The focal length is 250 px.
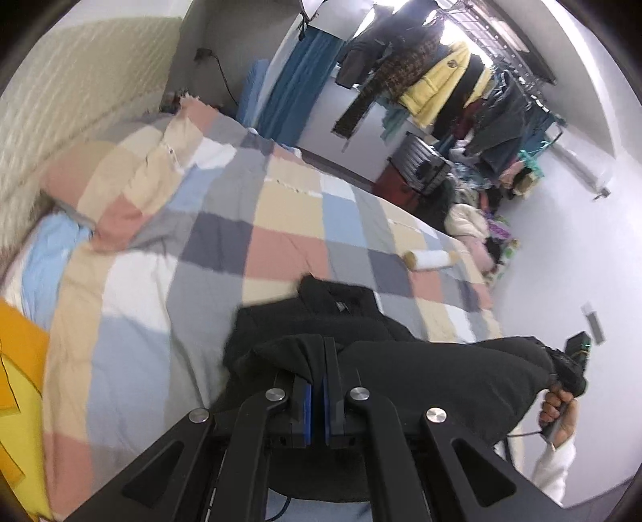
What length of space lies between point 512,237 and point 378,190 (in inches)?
58.66

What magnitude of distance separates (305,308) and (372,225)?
579mm

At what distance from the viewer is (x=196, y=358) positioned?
390 millimetres

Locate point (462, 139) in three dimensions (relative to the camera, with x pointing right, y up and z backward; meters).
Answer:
(1.167, 1.135, -1.492)

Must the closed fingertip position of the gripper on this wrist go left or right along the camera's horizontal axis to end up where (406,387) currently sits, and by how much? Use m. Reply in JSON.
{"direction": "right", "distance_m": 0.052}

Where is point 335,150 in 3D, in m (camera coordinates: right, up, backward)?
(0.182, 1.351, -2.316)

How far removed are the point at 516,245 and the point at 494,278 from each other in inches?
15.05

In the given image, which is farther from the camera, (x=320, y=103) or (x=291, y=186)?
(x=320, y=103)

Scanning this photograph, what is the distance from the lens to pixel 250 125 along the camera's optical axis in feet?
3.79

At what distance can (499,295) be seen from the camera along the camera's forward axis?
6.043 feet

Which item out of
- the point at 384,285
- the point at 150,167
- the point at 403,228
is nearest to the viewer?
the point at 150,167

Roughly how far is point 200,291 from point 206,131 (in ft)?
2.27

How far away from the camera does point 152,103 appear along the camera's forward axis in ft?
2.28

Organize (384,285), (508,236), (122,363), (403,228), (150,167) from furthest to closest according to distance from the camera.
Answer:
(508,236)
(403,228)
(384,285)
(150,167)
(122,363)

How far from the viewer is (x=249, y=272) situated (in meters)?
0.58

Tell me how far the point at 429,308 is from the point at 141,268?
89.8cm

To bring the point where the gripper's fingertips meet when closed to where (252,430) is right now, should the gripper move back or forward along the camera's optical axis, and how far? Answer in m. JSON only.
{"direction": "back", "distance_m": 0.072}

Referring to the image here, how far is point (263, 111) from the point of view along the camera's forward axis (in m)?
1.82

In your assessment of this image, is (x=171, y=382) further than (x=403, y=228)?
No

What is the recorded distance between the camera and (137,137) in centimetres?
51.8

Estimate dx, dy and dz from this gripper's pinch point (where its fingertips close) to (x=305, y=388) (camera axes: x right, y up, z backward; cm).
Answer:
(-0.4, -0.4, 4.9)

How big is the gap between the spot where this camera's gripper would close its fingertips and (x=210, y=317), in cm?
39.4

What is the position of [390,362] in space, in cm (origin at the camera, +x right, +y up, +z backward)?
(4.4, -5.0, -14.0)

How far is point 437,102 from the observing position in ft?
3.30

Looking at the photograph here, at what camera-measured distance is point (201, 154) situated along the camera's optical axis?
0.73 m

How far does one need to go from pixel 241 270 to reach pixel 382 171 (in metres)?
2.44

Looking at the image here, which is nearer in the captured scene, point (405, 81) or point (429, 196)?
point (405, 81)
